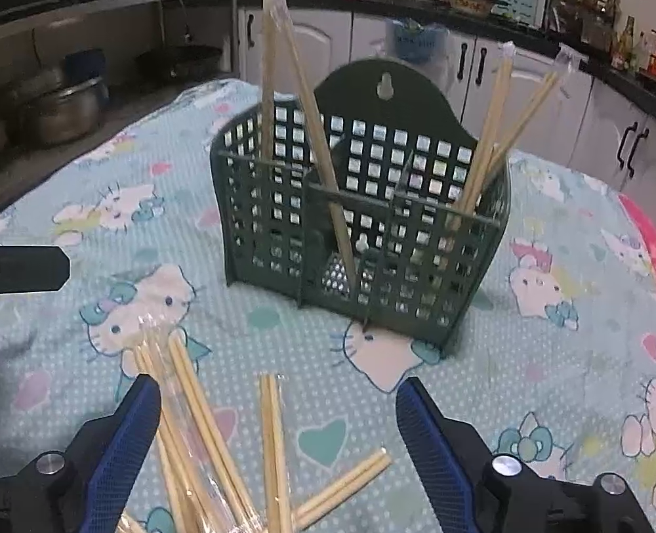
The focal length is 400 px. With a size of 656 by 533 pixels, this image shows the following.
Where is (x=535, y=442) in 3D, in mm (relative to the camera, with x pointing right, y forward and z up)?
(135, 213, -108)

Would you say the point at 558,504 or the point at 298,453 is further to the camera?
the point at 298,453

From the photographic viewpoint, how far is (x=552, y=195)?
47.2 cm

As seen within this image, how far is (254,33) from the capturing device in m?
1.292

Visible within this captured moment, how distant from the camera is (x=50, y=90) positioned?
0.761m

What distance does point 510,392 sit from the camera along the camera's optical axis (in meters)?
0.243

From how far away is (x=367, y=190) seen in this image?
0.971 ft

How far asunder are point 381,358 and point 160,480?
155 mm

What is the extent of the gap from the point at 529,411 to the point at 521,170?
1.292ft

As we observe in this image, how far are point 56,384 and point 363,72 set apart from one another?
0.946 ft

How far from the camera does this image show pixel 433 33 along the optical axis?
103.9 cm

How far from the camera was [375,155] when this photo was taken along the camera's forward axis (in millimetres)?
280

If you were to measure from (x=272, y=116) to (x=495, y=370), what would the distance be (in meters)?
0.239

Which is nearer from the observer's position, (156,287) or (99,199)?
(156,287)

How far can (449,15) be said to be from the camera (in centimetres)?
106.3

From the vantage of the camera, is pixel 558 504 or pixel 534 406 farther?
pixel 534 406

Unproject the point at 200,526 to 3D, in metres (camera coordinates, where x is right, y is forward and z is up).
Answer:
(-0.059, 0.161, -0.128)

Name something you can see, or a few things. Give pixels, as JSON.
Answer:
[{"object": "dark green slotted utensil basket", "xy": [367, 218]}]
